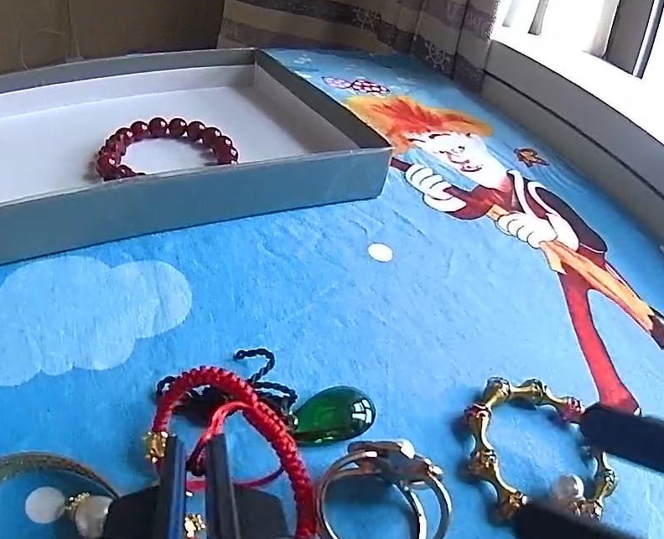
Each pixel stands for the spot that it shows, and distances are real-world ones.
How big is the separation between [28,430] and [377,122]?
31.9 centimetres

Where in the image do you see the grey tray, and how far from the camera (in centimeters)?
(62, 244), 20.0 centimeters

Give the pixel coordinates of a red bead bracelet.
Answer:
[168, 148]

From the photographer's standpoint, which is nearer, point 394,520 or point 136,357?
point 394,520

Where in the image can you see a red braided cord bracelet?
(270, 431)

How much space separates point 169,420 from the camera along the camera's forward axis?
0.501ft

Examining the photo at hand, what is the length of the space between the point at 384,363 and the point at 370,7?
2.009 ft

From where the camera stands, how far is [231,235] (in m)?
0.237

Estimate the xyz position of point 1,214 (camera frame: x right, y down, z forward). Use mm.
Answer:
(-129, -25, 174)

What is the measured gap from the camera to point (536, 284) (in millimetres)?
271

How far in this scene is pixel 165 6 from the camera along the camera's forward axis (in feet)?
2.740

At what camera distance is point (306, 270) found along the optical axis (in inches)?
9.05

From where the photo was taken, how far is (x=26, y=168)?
247mm

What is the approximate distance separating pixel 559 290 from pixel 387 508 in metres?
0.176

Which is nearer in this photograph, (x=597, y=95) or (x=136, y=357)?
(x=136, y=357)

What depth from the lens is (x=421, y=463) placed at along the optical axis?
14.3 cm

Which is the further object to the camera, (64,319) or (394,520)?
(64,319)

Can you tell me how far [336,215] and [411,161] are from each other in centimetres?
9.9

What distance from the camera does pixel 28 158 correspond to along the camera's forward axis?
254 millimetres

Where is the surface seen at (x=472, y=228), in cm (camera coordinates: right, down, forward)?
(8.3, -2.5, 29.7)
